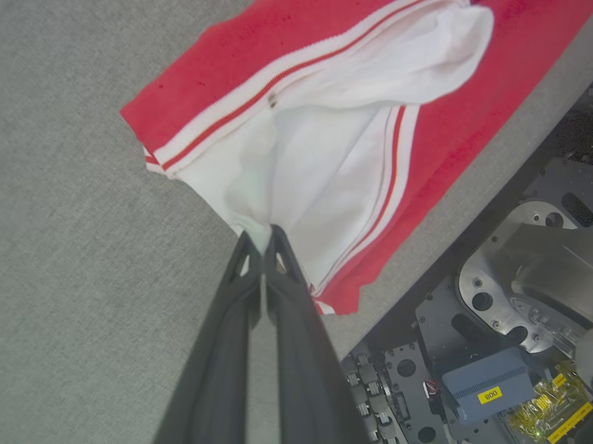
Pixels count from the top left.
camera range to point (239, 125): 0.179 m
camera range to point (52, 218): 0.185 m
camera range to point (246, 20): 0.177 m
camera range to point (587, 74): 0.213 m
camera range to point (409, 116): 0.189 m
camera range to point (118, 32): 0.175 m
